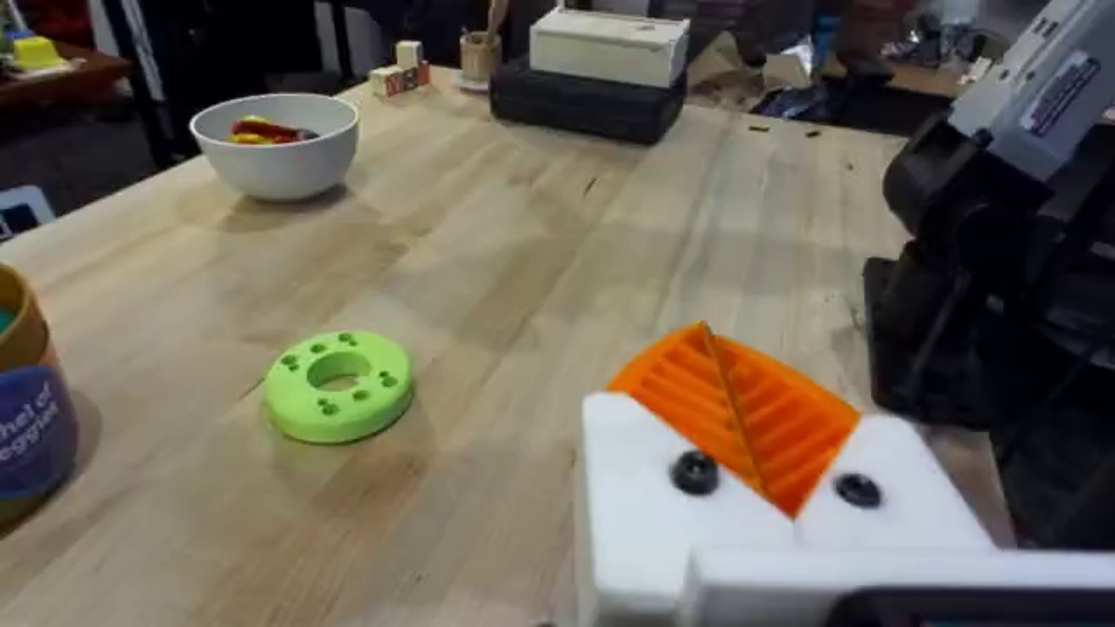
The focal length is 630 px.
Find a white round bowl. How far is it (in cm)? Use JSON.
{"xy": [272, 143], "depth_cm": 60.5}
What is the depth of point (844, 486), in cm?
11.1
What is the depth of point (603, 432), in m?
0.12
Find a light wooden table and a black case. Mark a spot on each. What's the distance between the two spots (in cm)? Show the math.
Light wooden table: at (575, 227), depth ≈ 60.9 cm
Black case: at (584, 96), depth ≈ 78.6 cm
Gap in the image plane ≈ 18.8 cm
Depth gap = 78.6 - 60.9 = 17.7 cm
Distance = sqrt(gap in the image plane^2 + depth gap^2) = sqrt(18.8^2 + 17.7^2) = 25.8 cm
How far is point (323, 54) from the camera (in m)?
3.11
